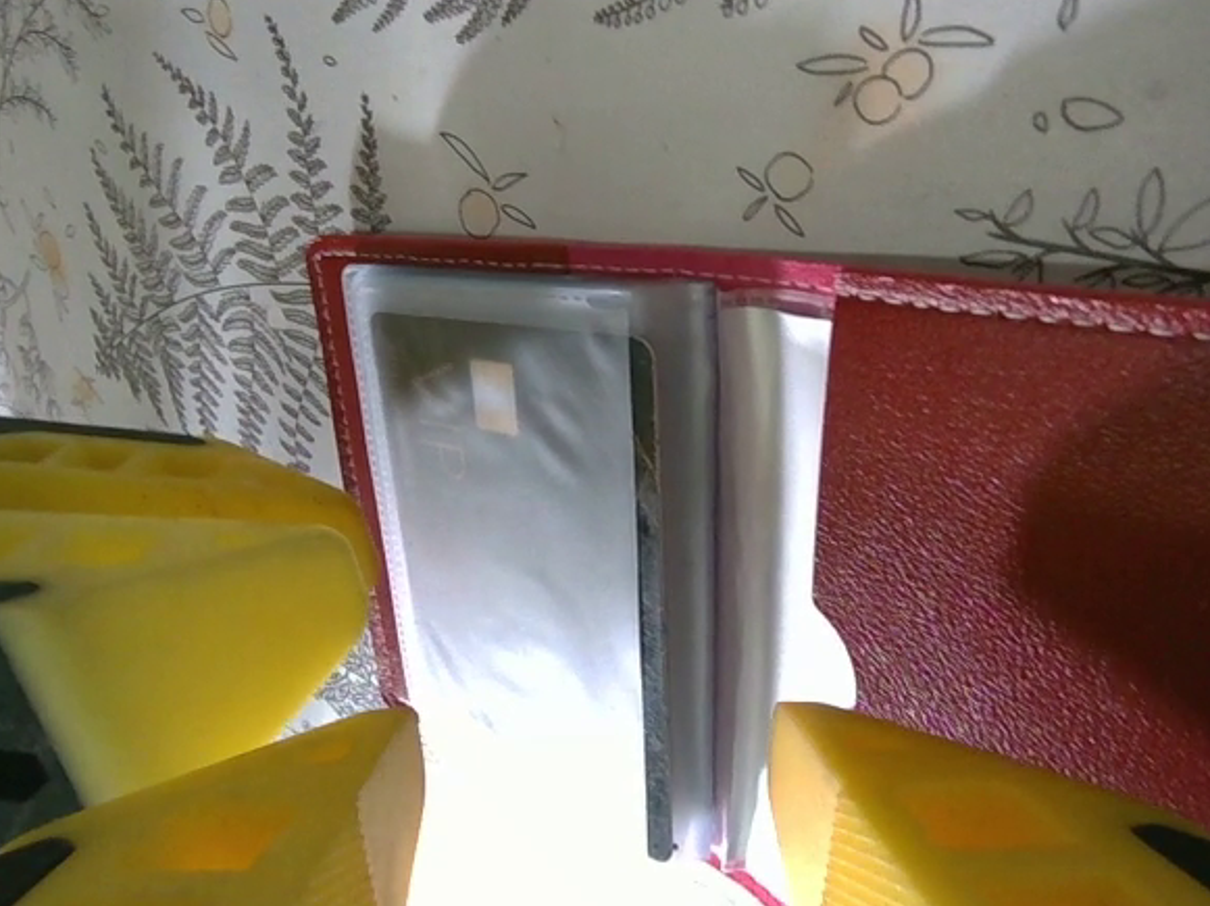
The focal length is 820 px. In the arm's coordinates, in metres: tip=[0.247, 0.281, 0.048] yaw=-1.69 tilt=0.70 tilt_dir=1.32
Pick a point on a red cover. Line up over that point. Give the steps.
Red cover: pixel (1031, 540)
Spot straight below the gripper: (717, 638)
Gap right in the picture: about 0.035 m
Gap up in the picture: about 0.025 m
Picture right, in the arm's axes = (cos(yaw), sin(yaw)) = (cos(-1.69), sin(-1.69)) = (-0.119, -0.993)
Picture up, in the arm's axes = (-sin(yaw), cos(yaw)) = (0.993, -0.119)
Move = gap right * picture right + gap up * picture up = 0.035 * (-0.119, -0.993) + 0.025 * (0.993, -0.119) = (0.021, -0.038) m
Target = tip + move = (0.247, 0.281) + (0.021, -0.038) = (0.268, 0.243) m
Length of the move = sqrt(0.021^2 + (-0.038)^2) = 0.043 m
Already lined up (within 0.02 m)? 0.043 >= 0.02, so no
